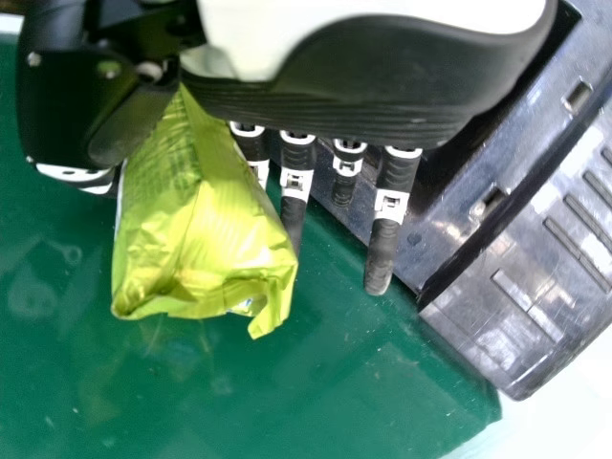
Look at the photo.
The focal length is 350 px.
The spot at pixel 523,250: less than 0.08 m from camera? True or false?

false

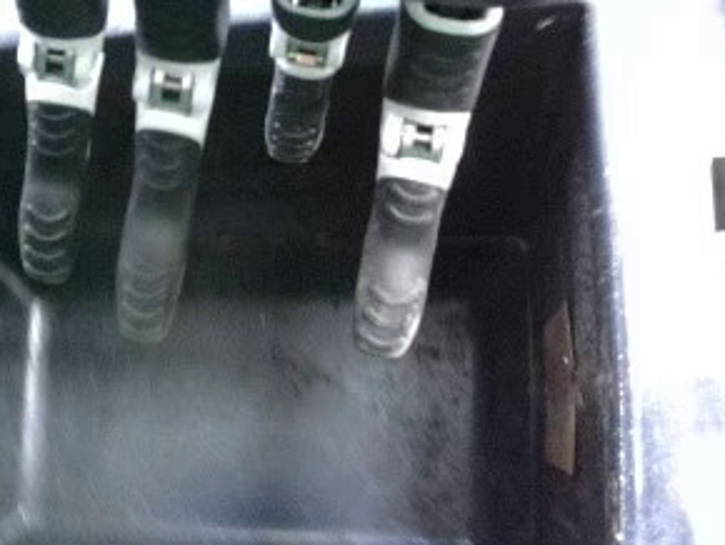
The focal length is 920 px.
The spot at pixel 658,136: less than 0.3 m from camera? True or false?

true

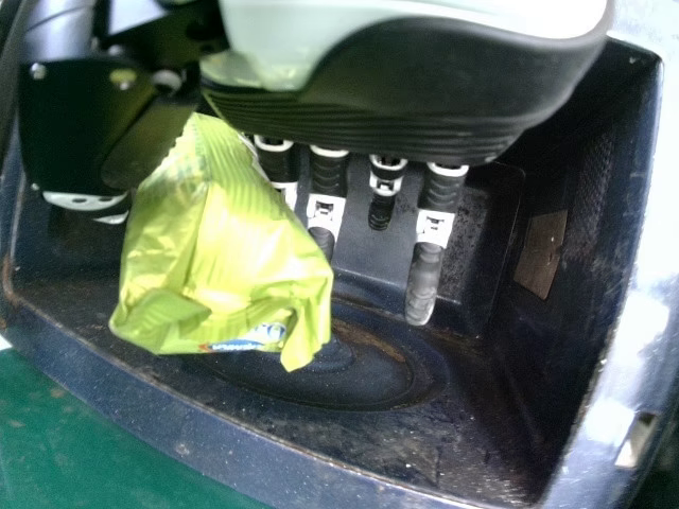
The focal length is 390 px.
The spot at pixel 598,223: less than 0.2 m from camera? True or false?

true

